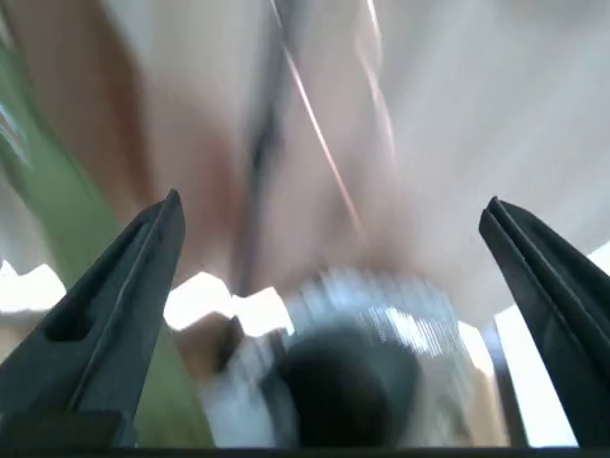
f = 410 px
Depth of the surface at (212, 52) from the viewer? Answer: ~55.2 cm
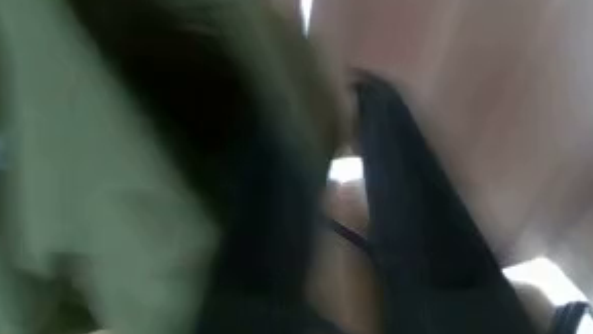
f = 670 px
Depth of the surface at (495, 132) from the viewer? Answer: ~90.4 cm
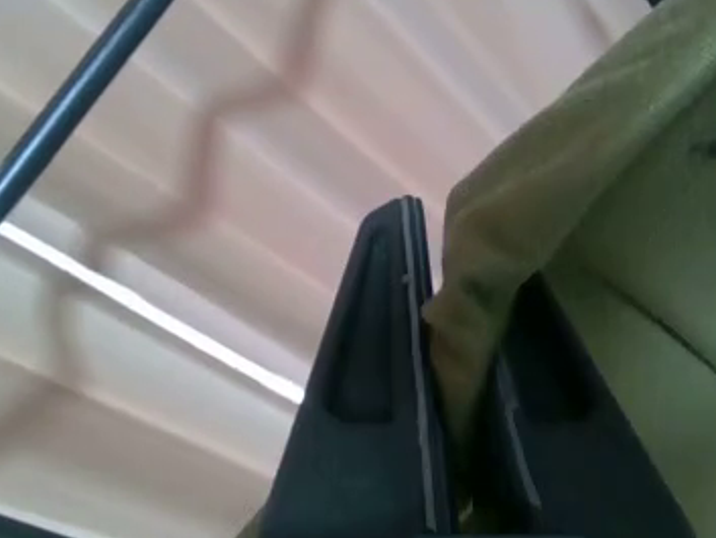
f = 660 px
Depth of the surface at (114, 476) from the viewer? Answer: ~70.8 cm
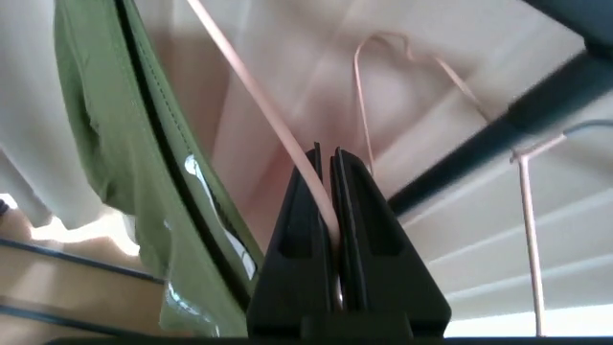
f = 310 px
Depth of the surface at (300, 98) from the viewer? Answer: ~41.7 cm
